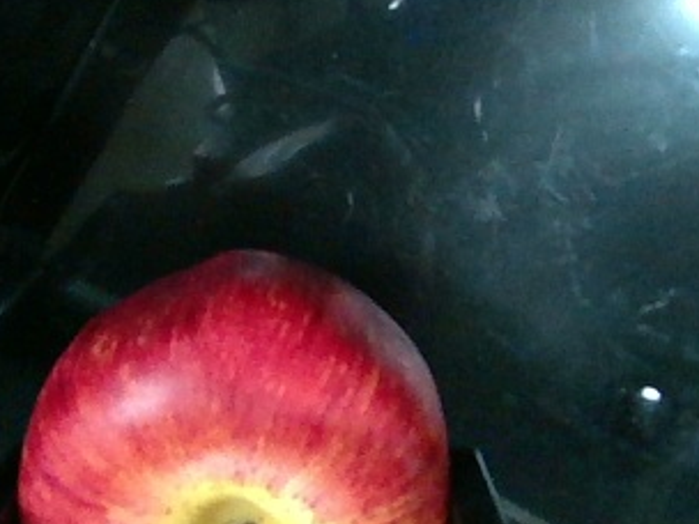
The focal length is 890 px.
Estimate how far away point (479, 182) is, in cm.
19.4
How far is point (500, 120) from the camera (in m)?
0.190
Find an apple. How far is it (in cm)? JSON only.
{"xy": [235, 460], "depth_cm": 12.5}
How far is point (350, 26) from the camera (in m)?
0.190
